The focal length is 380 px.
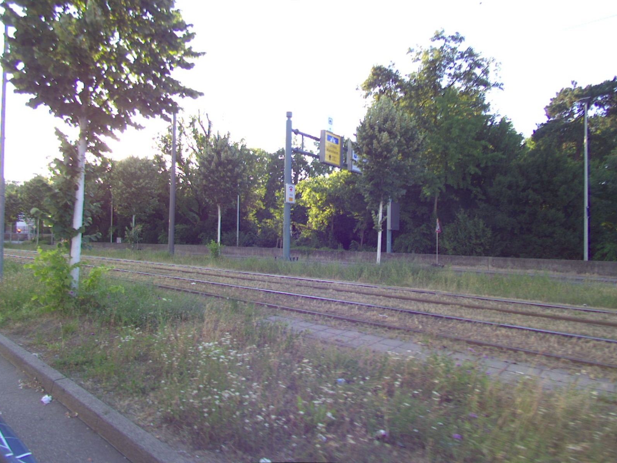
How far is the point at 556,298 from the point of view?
9510mm

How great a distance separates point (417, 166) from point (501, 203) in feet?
47.3

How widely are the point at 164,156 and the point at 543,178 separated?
41.1 m

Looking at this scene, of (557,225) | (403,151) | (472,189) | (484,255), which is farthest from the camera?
(472,189)

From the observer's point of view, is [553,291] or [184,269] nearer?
[553,291]

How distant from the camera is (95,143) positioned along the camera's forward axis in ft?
22.0

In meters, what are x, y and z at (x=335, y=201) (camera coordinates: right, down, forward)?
(2.24, -2.45, 32.17)

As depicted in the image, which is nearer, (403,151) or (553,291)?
(553,291)

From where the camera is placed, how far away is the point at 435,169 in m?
26.9

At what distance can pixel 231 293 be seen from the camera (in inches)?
375

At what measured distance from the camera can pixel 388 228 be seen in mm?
31978

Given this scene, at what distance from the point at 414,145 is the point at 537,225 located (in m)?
12.4

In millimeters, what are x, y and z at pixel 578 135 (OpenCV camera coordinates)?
(28784, -9988, 41967)

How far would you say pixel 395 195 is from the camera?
51.0 feet

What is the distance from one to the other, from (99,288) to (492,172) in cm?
2693

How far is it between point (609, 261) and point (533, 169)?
242 inches

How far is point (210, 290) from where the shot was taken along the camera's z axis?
997 centimetres

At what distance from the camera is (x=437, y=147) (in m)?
26.6

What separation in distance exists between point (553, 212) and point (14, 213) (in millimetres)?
54766

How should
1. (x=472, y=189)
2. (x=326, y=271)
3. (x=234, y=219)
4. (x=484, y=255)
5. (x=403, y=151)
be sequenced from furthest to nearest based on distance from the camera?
(x=234, y=219), (x=472, y=189), (x=484, y=255), (x=403, y=151), (x=326, y=271)

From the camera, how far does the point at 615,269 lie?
63.2ft

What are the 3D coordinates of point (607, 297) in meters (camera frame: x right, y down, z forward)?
(6.64, 1.42, 8.77)

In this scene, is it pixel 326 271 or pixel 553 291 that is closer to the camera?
pixel 553 291
